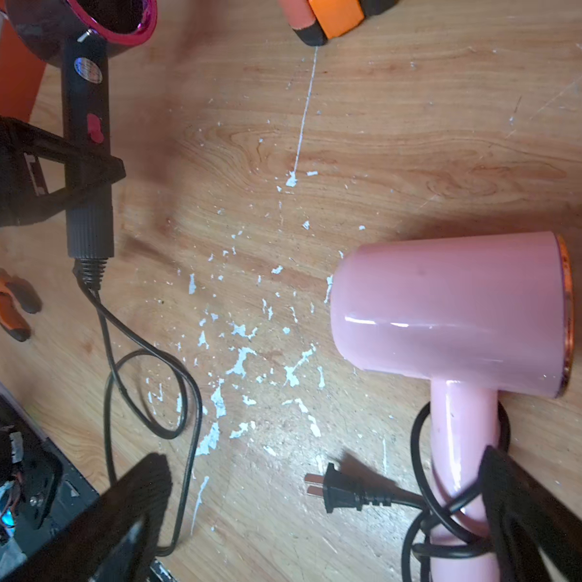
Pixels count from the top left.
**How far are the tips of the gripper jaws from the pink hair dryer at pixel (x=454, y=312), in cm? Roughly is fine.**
approx 9 cm

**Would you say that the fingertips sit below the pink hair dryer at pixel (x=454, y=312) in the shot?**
yes

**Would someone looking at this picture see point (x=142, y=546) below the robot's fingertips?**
yes

